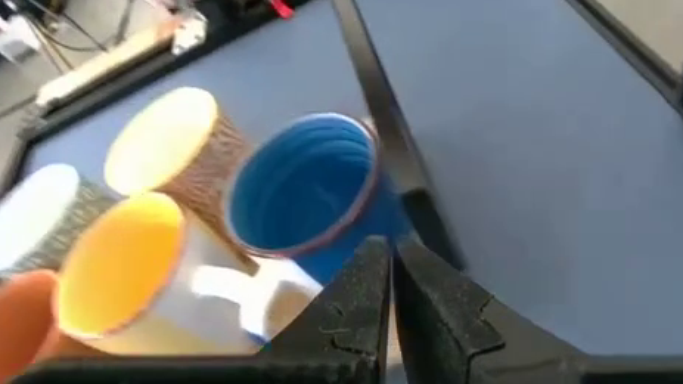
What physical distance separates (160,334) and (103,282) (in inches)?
1.98

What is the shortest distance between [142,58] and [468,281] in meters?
0.748

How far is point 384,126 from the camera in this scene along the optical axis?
18.6 centimetres

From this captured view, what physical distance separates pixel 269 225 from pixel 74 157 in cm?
51.4

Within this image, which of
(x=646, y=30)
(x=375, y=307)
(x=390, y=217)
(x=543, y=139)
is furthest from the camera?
(x=646, y=30)

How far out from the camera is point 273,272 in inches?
9.10

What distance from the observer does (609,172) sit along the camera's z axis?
31.9 cm

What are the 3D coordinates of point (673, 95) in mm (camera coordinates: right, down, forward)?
(235, -68, 330)

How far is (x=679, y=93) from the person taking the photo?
1.016 ft

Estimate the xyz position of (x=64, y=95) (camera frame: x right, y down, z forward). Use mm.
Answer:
(-440, -154, 752)

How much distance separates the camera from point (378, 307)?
7.1 centimetres

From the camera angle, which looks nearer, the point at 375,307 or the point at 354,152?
the point at 375,307

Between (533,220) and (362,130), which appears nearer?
(362,130)

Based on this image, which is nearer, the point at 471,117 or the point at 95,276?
the point at 95,276

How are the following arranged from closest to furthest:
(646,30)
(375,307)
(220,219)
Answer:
(375,307), (220,219), (646,30)

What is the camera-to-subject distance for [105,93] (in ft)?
2.294

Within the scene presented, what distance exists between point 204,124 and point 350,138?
0.340 feet

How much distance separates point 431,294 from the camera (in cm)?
7.6

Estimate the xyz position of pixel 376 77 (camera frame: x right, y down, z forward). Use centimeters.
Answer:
(1.5, -5.0, 20.5)

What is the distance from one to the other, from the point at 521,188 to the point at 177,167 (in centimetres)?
23.3

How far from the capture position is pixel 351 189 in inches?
10.57

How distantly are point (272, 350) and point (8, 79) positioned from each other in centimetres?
427.8

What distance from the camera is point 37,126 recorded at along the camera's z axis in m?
0.727
